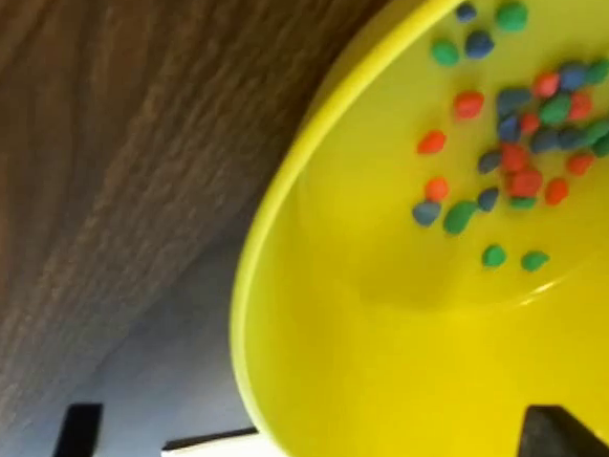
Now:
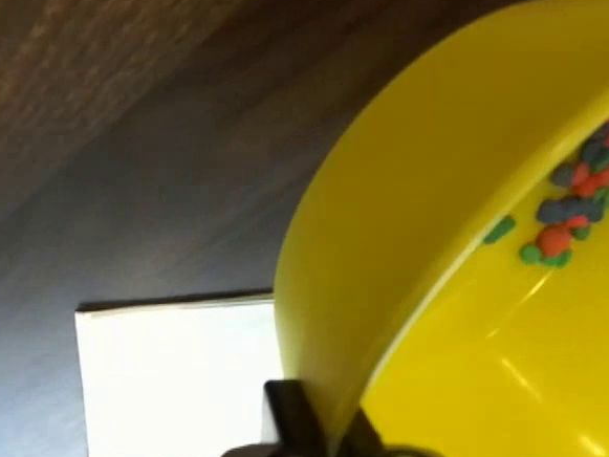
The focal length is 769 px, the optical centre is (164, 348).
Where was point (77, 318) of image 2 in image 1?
[163, 455]
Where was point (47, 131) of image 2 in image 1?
[111, 301]
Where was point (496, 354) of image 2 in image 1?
out of view
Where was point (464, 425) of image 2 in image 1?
out of view
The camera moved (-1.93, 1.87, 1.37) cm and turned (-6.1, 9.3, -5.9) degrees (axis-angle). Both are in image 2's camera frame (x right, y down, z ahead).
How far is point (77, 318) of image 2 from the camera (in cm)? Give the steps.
Match in image 1: (163, 455)
Lens distortion: small
With the camera's turn undone = (163, 455) rotated by (6.1, -9.3, 5.9) degrees = (31, 366)
Shift in y = 366 - 318 = 48 px
Pixels from centre = 366 - 348 = 18 px
Depth = (focal length × move down - pixels from centre × move ahead) / shift = (769 × 1.87 - 18 × 1.37) / 48 = (1438.03 - 24.66) / 48 = 1413.37 / 48 = 29.4 cm
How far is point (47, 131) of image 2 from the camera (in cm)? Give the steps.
Match in image 1: (111, 301)
Lens distortion: small
With the camera's turn undone = (111, 301) rotated by (6.1, -9.3, 5.9) degrees = (-9, 204)
Shift in y = 204 - 131 = 73 px
Pixels from centre = 204 - 348 = -144 px
Depth = (focal length × move down - pixels from centre × move ahead) / shift = (769 × 1.87 - (-144) × 1.37) / 73 = (1438.03 - (-197.28)) / 73 = 1635.31 / 73 = 22.4 cm
